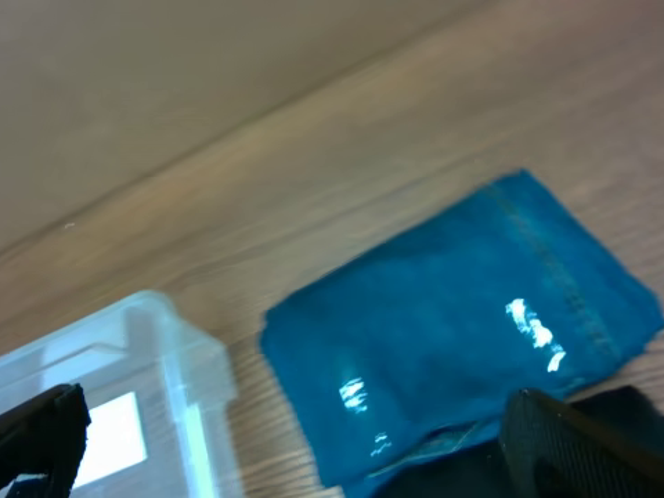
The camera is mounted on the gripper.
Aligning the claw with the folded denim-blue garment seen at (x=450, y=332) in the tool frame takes 4.8 in right and 5.3 in down.
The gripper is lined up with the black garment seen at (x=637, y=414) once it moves 10.3 in right and 7.4 in down.
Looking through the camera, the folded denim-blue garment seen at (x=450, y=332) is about 13.8 in away.
